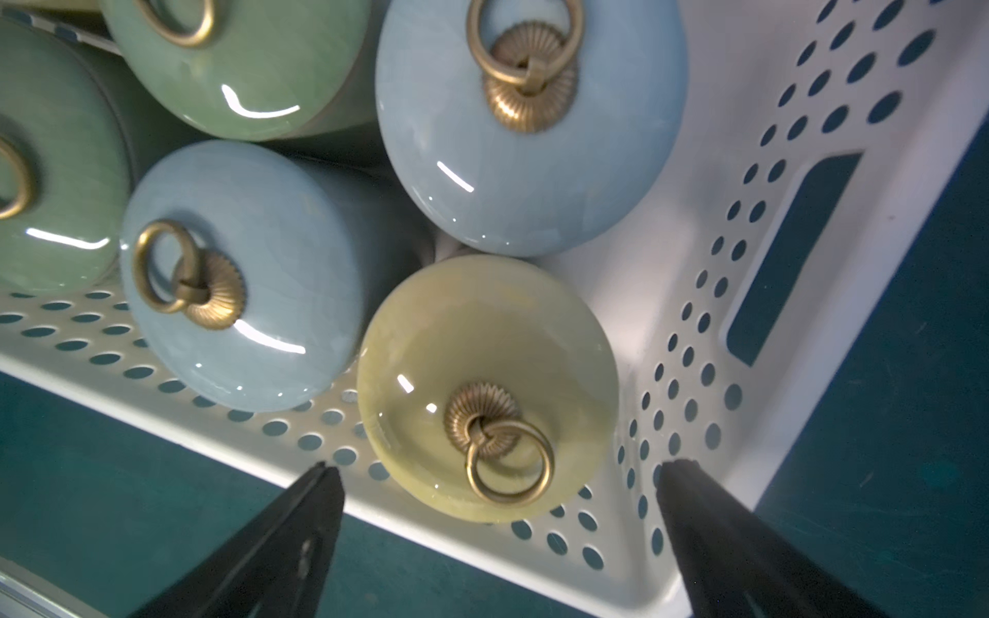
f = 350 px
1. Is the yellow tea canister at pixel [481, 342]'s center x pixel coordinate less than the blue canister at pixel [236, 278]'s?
No.
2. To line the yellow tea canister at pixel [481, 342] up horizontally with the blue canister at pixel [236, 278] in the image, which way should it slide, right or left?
Left.
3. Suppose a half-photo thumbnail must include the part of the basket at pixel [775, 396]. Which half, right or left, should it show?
Right.
